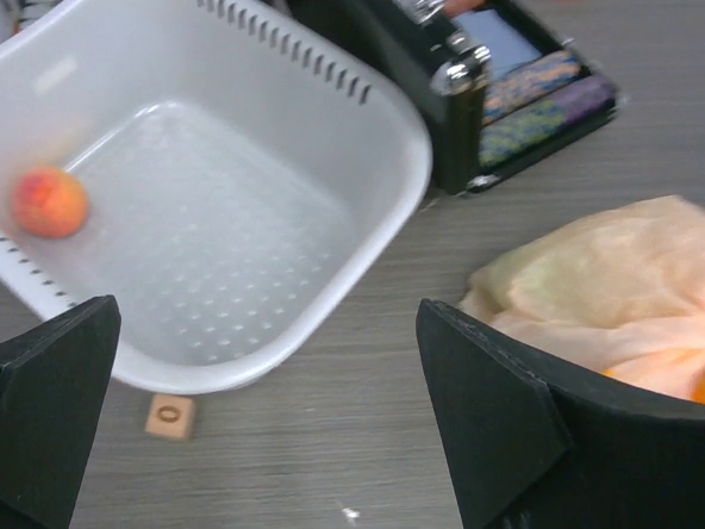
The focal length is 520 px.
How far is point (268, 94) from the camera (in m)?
0.48
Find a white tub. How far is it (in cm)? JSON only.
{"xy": [166, 374], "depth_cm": 29.4}
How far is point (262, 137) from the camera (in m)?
0.52
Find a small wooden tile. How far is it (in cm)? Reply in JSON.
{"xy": [169, 416], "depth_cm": 39.5}
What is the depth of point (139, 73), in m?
0.52
